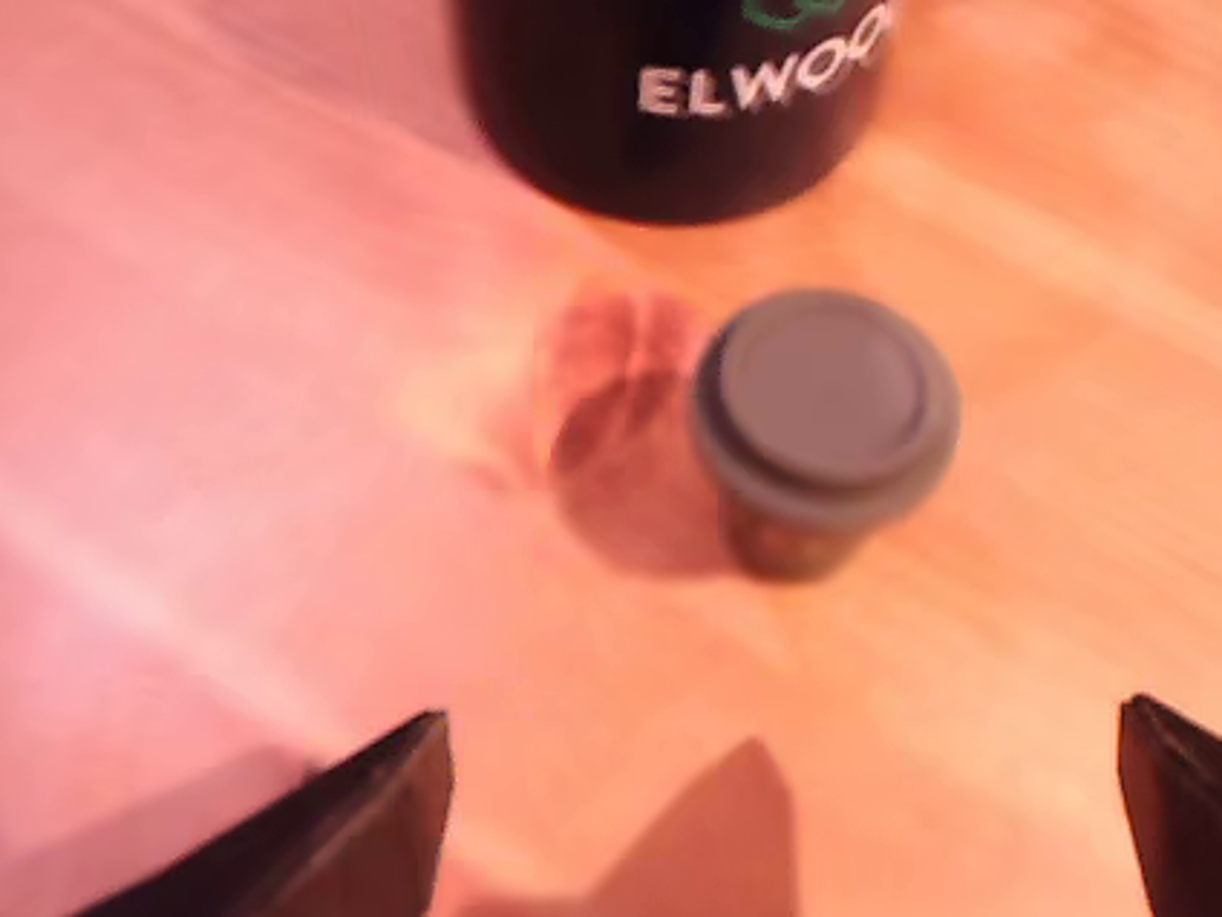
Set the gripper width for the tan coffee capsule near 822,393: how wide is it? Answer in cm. 3.4
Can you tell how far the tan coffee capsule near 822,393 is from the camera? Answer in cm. 16.7
